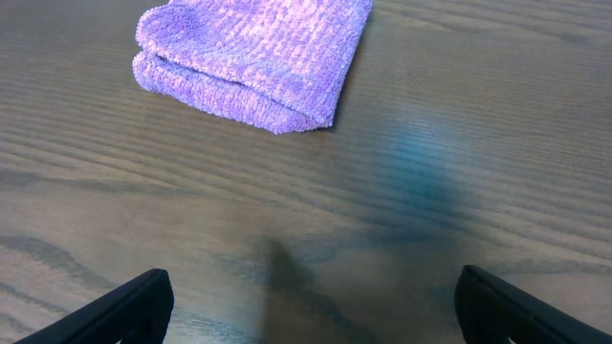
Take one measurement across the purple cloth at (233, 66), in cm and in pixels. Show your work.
Real size ≈ 15.1 cm
Opposite edges: (133, 66), (347, 66)
Size in pixels = 347 - 133 = 214 px
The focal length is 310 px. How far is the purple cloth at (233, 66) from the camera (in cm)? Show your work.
Depth = focal length × real size / size in pixels = 310 × 15.1 / 214 = 21.9 cm
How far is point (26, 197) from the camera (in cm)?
20.2
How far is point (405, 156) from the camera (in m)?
0.203
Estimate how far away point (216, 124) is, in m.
0.222
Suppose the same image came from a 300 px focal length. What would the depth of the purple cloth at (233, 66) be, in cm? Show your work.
Depth = focal length × real size / size in pixels = 300 × 15.1 / 214 = 21.2 cm
